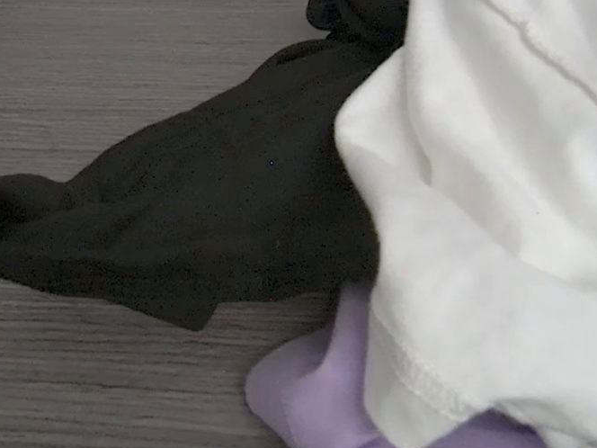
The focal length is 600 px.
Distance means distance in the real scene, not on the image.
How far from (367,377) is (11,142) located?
0.631 feet

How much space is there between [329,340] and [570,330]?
0.06 m

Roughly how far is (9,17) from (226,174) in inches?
8.35

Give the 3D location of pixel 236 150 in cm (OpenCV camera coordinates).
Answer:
(-2.2, -2.3, 20.7)

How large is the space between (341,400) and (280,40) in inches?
8.63

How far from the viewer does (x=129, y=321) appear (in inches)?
7.71

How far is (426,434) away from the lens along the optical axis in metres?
0.14

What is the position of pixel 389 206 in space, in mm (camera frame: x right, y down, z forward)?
(21, -4, 159)

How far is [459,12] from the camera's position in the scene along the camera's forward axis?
19.5cm

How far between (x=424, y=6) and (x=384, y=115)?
0.03 metres

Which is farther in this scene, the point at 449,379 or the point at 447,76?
the point at 447,76

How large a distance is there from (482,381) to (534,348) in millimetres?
12

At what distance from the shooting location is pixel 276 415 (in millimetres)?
166

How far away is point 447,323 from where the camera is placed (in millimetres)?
139

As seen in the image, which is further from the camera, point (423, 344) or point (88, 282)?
point (88, 282)

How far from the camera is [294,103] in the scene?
224mm

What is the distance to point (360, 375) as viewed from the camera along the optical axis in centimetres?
15.3

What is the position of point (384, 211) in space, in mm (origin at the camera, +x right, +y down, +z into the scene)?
(20, -2, 158)

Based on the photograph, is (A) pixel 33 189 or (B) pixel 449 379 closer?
(B) pixel 449 379

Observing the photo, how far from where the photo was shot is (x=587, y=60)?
7.04 inches

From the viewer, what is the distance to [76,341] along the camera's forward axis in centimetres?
18.8
